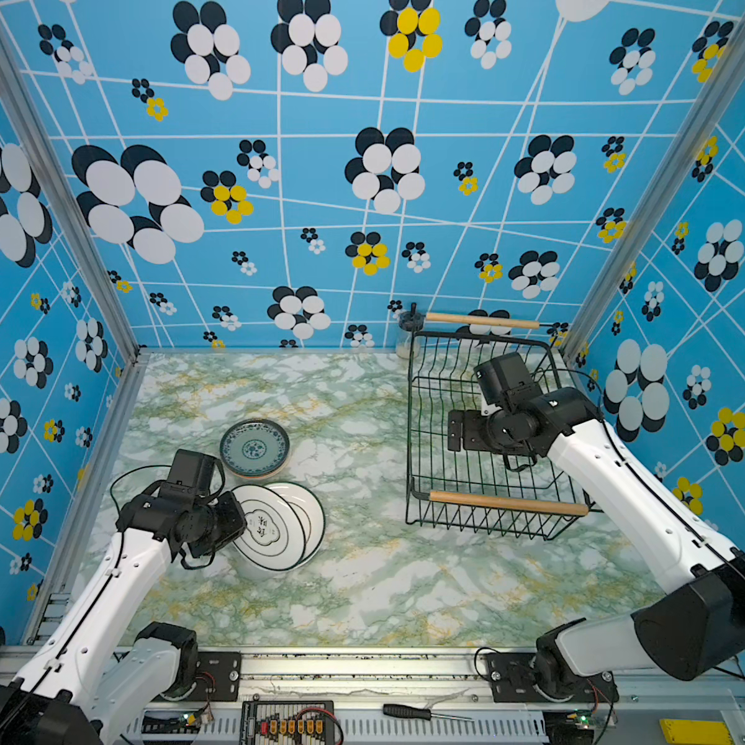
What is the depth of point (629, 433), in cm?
103.3
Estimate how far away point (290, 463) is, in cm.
100.6
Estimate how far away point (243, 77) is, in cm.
78.6
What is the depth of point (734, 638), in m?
0.434
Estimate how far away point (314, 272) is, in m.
1.088
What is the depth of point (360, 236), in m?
1.017
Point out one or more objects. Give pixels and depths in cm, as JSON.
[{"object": "black screwdriver", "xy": [415, 712], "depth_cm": 71.4}, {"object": "wooden rack handle", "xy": [474, 320], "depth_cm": 101.5}, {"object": "glass jar with black lid", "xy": [410, 322], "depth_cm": 115.6}, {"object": "yellow box", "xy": [675, 732], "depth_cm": 69.6}, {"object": "black terminal board", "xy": [277, 721], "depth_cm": 69.8}]
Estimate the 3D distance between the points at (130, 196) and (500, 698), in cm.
113.8
